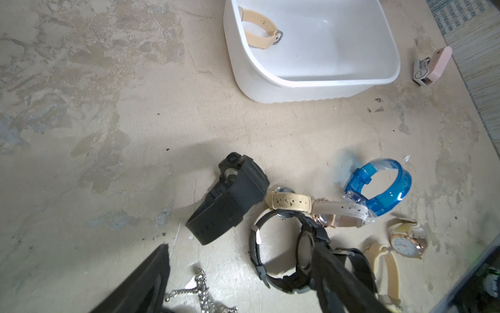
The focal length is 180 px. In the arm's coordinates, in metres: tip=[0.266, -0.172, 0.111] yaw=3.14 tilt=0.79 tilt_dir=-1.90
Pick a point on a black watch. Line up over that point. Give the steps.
Black watch: at (230, 200)
Where the gripper would land: (227, 239)
Gap right in the image ≈ 0.000 m
Gap up in the image ≈ 0.025 m
Image right, in the arm's axes = (cos(yaw), sin(yaw)) = (cos(3.14), sin(3.14)) = (-1.000, 0.002)
Image up, in the arm's axes = (-sin(yaw), cos(yaw)) = (-0.002, -1.000)
Move = gap right × image right + gap up × image up = 0.000 × (-1.000, 0.002) + 0.025 × (-0.002, -1.000) = (0.000, -0.025) m
Goal = tip + move = (0.266, -0.172) + (0.000, -0.025) = (0.266, -0.197) m
Distance to move = √(0.000² + (-0.025)²) = 0.025 m
Lined up before the move (within 0.02 m)? 0.025 ≥ 0.02, so no
